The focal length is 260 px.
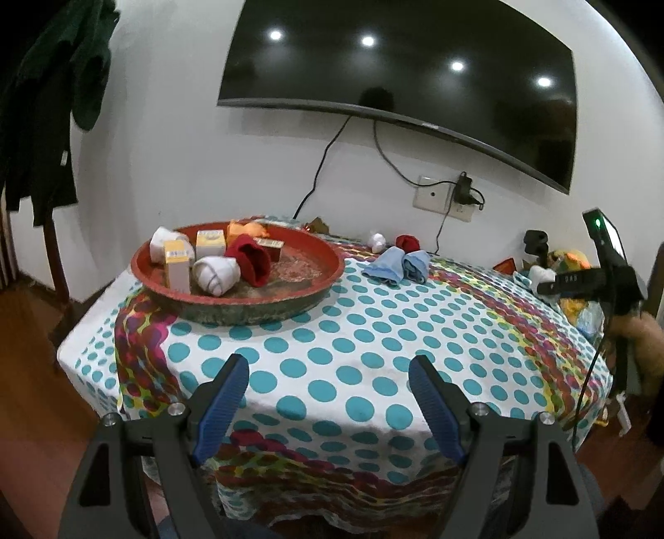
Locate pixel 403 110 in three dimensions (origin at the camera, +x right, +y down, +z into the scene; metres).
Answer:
(0.161, -0.375, 0.432)

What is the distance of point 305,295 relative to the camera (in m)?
0.28

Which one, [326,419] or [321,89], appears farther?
[321,89]

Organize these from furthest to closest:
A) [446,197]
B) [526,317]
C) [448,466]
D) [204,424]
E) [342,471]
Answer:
[446,197] > [526,317] > [342,471] > [448,466] > [204,424]

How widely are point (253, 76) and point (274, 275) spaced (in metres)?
0.46

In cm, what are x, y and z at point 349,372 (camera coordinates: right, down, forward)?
(2.1, 8.3, 23.5)

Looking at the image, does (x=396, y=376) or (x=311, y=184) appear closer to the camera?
(x=396, y=376)

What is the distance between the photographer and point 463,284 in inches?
19.82

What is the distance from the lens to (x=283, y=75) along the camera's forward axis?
40.9cm

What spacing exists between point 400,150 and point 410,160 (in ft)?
0.12

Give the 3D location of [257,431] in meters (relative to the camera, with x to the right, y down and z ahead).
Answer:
(-0.069, 0.144, 0.217)

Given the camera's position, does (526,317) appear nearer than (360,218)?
Yes

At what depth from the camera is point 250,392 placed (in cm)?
19.5

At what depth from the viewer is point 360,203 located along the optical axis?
24.82 inches

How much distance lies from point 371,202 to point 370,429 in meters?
0.56

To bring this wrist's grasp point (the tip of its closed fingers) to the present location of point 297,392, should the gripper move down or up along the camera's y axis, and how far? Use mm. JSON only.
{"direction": "down", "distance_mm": 55}

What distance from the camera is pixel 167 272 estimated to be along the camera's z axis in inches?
10.59

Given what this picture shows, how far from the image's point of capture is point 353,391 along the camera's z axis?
8.39 inches

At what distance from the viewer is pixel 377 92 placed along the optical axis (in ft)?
1.37

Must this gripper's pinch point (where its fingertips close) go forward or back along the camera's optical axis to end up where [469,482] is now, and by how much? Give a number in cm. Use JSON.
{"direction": "back", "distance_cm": 8.8}

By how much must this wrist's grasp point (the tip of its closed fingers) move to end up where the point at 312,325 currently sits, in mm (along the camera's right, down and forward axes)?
(-17, 11, 164)

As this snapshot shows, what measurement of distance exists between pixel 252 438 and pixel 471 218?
704mm

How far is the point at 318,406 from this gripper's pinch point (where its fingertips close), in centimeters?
9.1

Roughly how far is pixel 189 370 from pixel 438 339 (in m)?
0.29

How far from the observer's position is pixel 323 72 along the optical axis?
402mm

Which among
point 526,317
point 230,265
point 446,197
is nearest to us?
point 230,265

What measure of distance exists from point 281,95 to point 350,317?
48.4 centimetres
